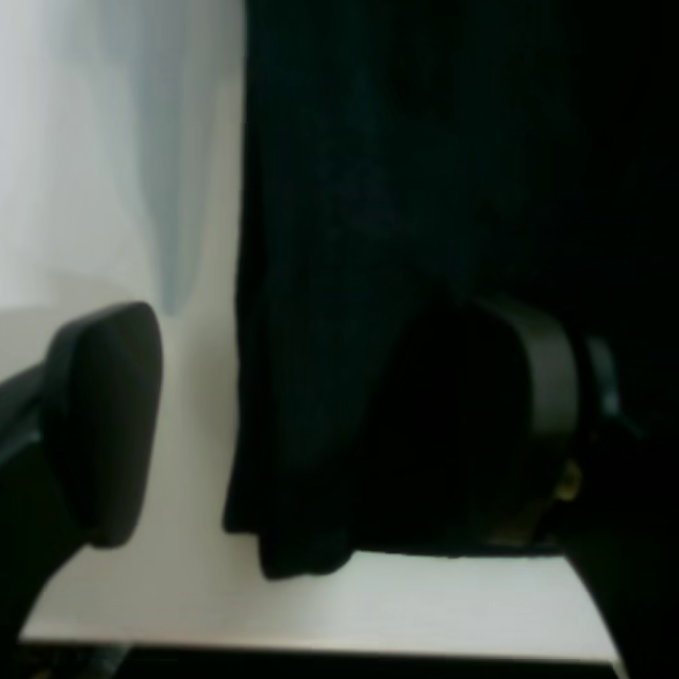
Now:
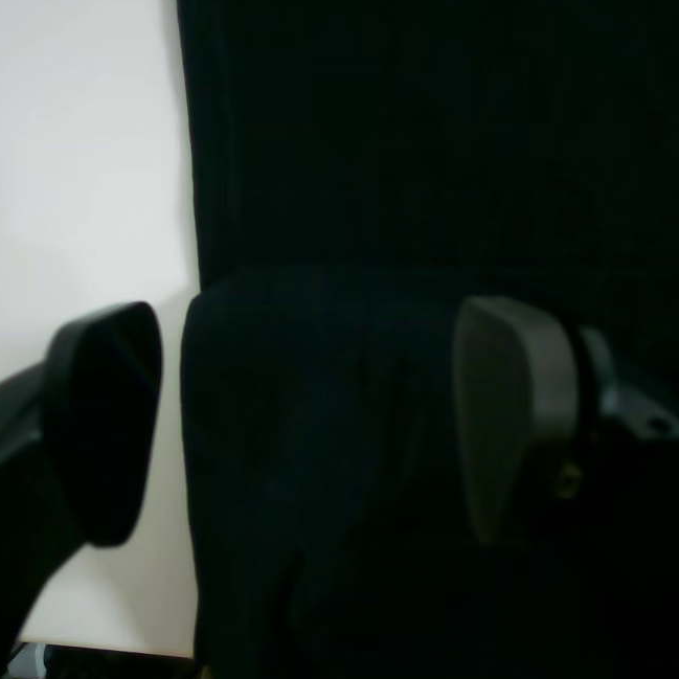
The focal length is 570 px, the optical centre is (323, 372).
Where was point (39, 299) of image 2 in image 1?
out of view
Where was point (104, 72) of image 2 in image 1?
out of view
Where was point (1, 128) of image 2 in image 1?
out of view
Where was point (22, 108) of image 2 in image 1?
out of view
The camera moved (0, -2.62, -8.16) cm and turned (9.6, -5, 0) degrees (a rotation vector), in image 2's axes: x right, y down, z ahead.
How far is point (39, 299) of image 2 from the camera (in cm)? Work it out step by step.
Same point in image 1: out of view, so can't triangulate
Depth ≈ 22.9 cm
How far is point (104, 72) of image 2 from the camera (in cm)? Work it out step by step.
Same point in image 1: out of view, so can't triangulate
Depth ≈ 22.4 cm
